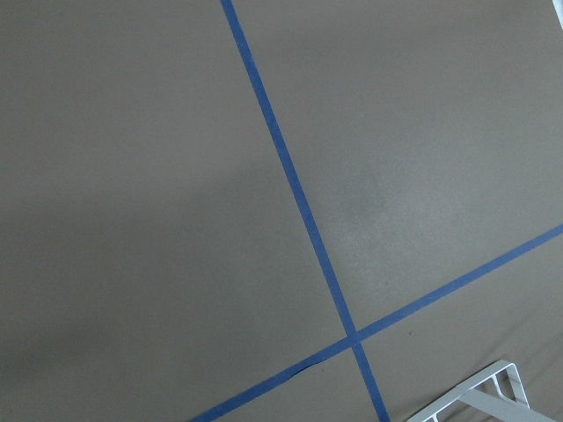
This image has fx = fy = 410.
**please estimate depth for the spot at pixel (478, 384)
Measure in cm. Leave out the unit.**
39.5

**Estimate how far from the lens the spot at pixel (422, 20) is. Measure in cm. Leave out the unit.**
42.7

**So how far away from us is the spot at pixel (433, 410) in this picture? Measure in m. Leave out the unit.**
0.384

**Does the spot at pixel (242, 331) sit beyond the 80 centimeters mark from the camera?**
no

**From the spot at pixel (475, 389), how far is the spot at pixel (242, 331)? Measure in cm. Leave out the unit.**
23.6

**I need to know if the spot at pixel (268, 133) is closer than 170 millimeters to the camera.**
no

